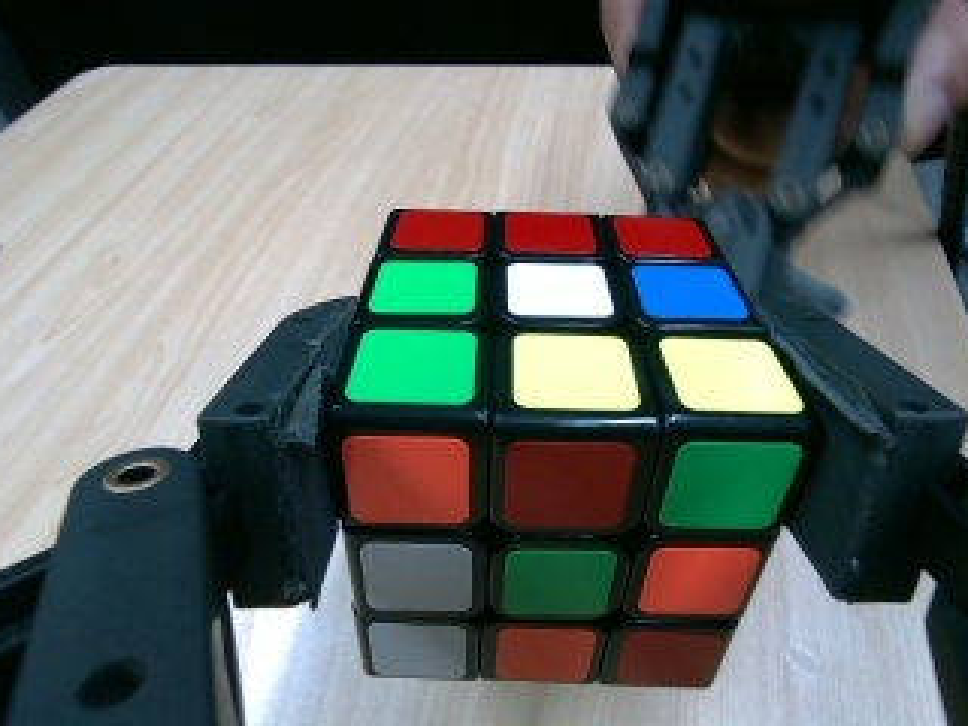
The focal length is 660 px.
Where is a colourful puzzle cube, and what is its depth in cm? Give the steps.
Pixel: (564, 455)
Edge pixels: (329, 439), (813, 456)
Size in the image = sqrt((813 - 329)^2 + (456 - 439)^2) = 484 px
Physical size: about 5.8 cm
Depth = focal length * physical size / size in the image = 660 * 5.8 / 484 = 7.9 cm
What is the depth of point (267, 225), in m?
0.368
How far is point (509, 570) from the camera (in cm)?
9.1
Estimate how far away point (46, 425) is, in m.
0.280
